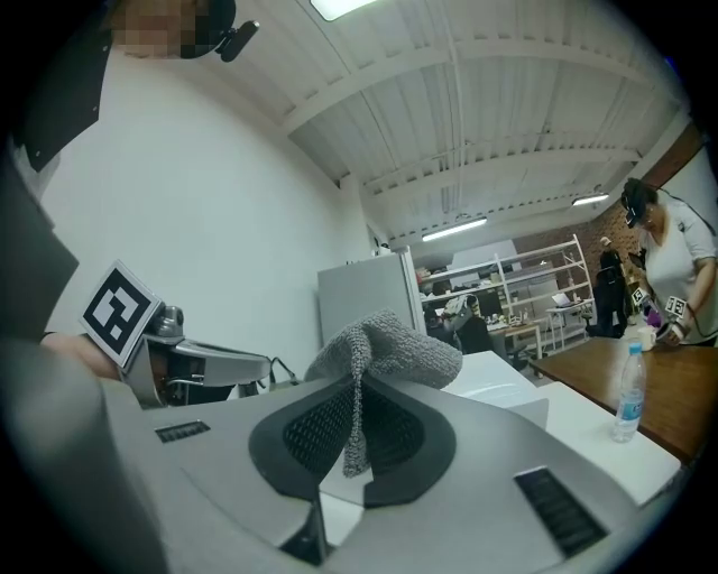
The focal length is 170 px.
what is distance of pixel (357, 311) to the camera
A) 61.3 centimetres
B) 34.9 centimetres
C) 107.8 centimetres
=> C
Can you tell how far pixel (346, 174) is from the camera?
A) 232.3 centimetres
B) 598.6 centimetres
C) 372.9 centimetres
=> A
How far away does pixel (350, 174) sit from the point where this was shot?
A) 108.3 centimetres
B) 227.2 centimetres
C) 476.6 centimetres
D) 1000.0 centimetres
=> B
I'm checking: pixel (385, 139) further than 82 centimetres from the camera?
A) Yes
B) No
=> A
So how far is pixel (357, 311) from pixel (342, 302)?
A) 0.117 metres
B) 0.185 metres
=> A
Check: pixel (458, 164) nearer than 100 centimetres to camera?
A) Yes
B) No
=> B
